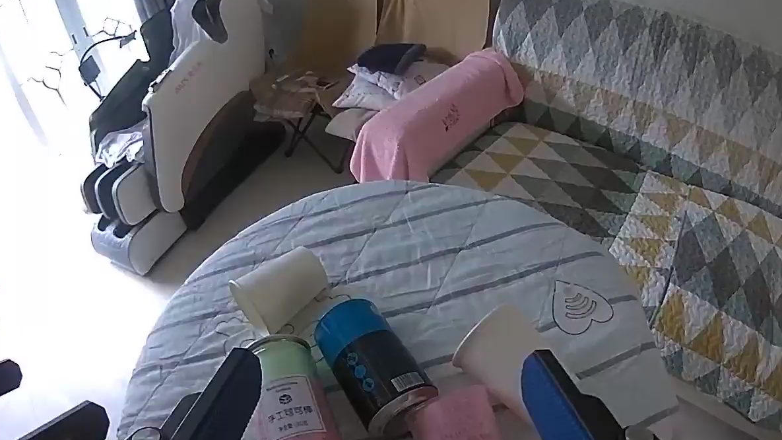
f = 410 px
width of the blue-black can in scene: 61 millimeters
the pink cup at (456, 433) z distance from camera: 260 millimeters
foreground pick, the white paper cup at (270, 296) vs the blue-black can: the blue-black can
